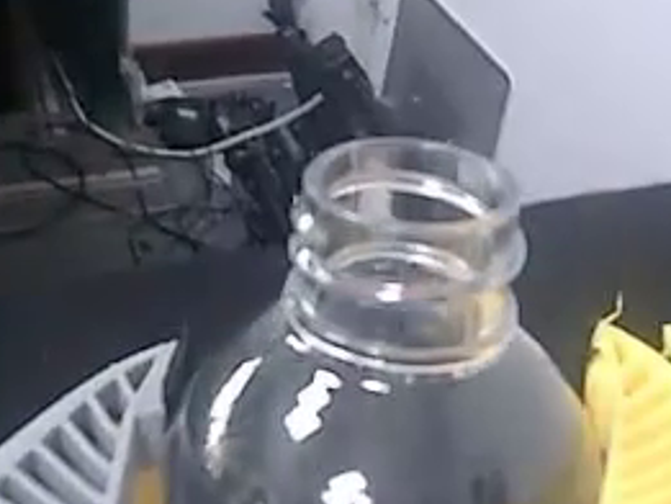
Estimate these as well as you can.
- Work out how far the spot at (651, 122) is from the camera's viewpoint. (in centimetres)
- That's 110.7 cm.
- How far does the camera sit from the bottle at (392, 384) (centimetres)?
- 11.2 cm, roughly.
- The spot at (374, 178) is how far from the camera (centimetres)?
- The spot at (374, 178) sits about 11.2 cm away.
